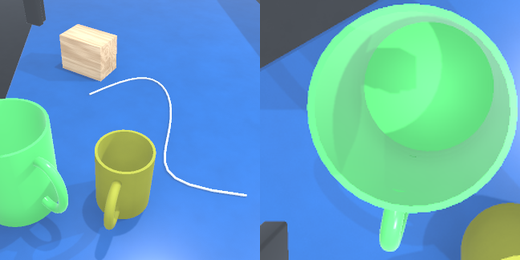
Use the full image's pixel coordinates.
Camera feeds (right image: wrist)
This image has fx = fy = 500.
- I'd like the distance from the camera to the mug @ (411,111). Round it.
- 32 cm
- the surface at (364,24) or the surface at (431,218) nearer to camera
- the surface at (364,24)
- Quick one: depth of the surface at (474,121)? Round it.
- 32 cm
